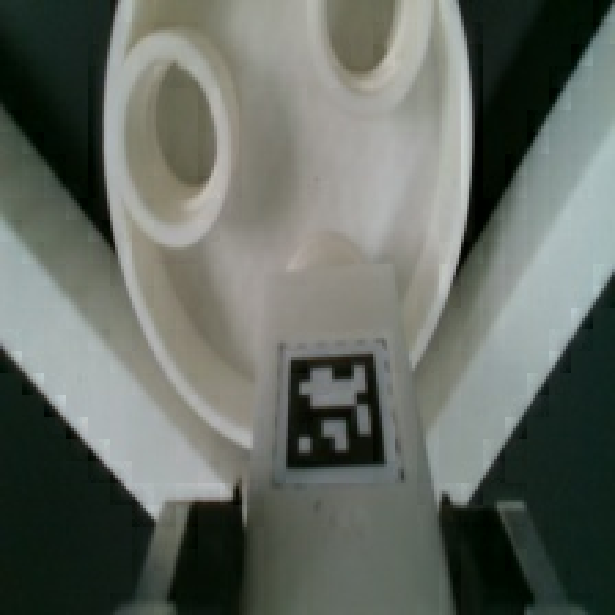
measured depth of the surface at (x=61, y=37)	5.4 in.
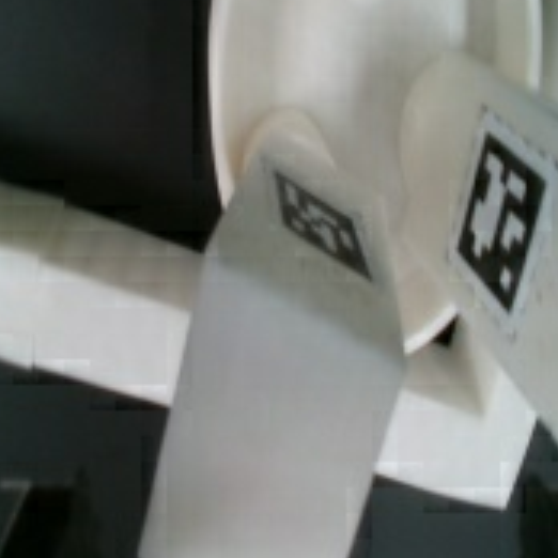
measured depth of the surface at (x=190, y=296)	6.7 in.
